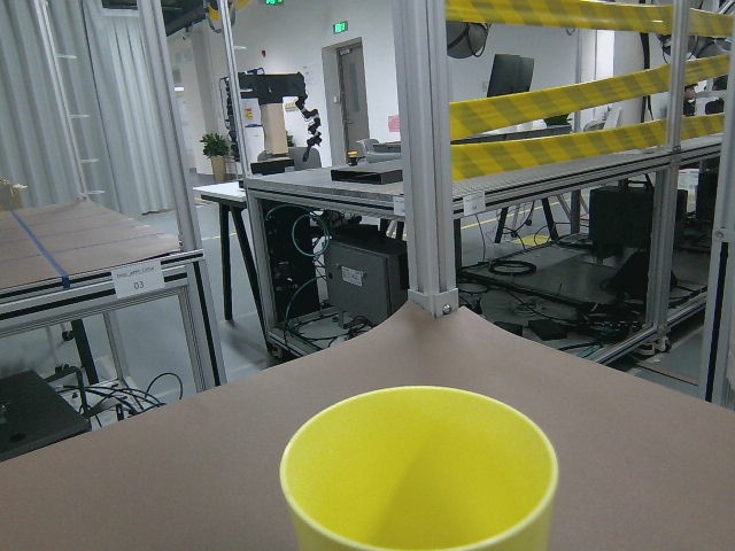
[request] How far does the camera sit from the spot at 176,172? In mm, please.
[reply] ~921 mm
[request] How far does the camera sit from the spot at 456,292? In mm, please.
[reply] ~472 mm
[request] How far does the camera sit from the spot at 536,528? In mm, please.
[reply] ~135 mm
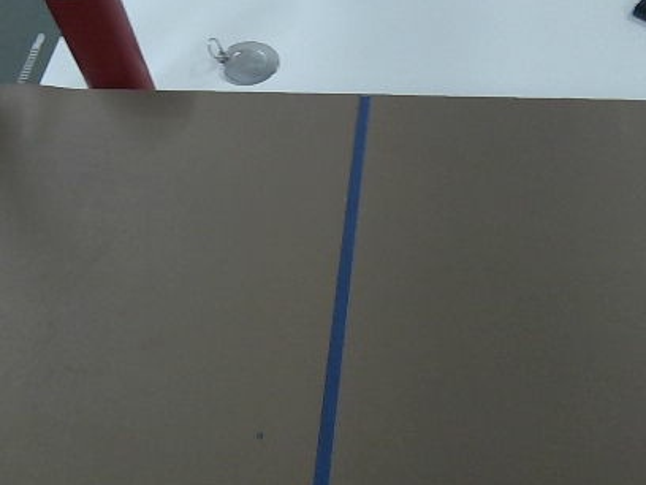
[request] How far does the camera sit from the spot at 439,241? In mm, please.
[reply] ~546 mm
[request] How far does the camera sit from the spot at 425,43? In mm, please.
[reply] ~825 mm
[request] How far does the camera sit from the spot at 632,301? In mm, please.
[reply] ~507 mm
